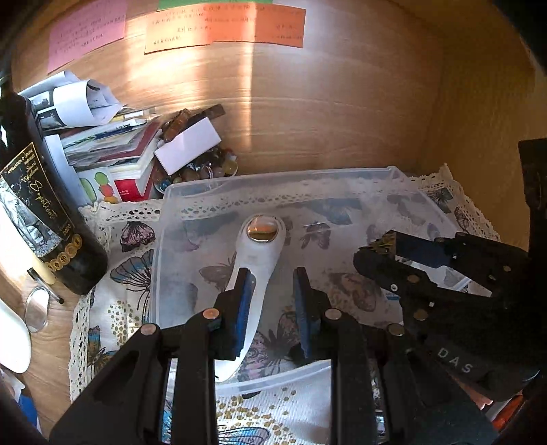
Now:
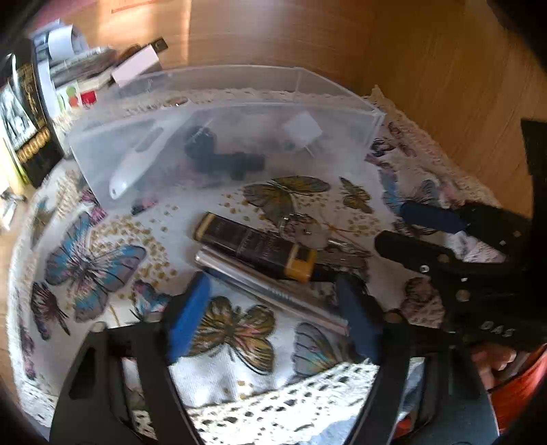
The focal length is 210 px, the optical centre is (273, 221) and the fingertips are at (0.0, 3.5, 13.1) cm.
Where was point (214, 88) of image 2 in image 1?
[289, 181]
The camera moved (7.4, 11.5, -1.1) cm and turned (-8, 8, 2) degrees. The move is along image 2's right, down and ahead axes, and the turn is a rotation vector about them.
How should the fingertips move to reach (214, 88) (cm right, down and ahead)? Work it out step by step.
Match in image 1: (289, 181)
Lens distortion: too large to triangulate
Depth ~ 23.8 cm
Right of the camera ~ -8.1 cm
Down from the camera ~ -18.2 cm
Offset = (right, down, depth) - fingertips = (-8.1, -18.2, 23.8) - (0.0, 3.5, 13.1) = (-8.1, -21.7, 10.7) cm
Would closing now pinch that exact spot? no
